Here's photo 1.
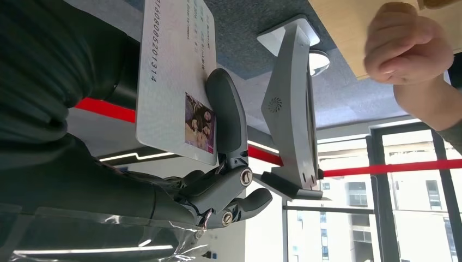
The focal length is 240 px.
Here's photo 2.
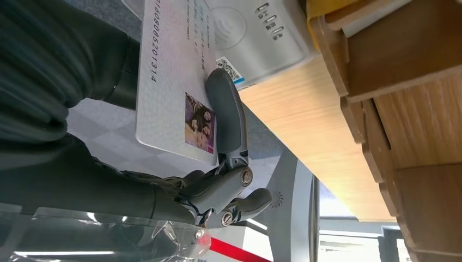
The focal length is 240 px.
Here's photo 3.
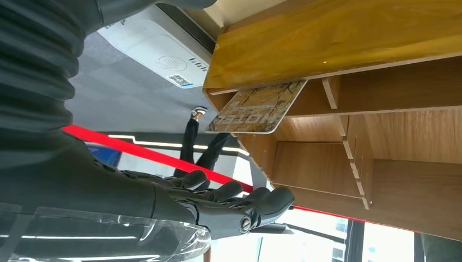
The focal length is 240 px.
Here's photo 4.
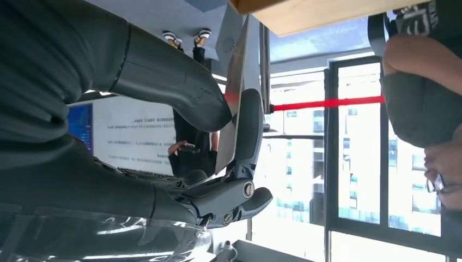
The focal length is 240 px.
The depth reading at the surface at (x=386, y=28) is 0.86 meters.
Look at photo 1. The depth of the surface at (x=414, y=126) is 2.88 meters.
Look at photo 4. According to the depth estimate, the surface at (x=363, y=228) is 3.22 meters from the camera.
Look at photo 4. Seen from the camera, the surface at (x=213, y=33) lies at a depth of 2.60 meters.
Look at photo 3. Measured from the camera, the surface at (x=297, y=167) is 0.26 meters away.
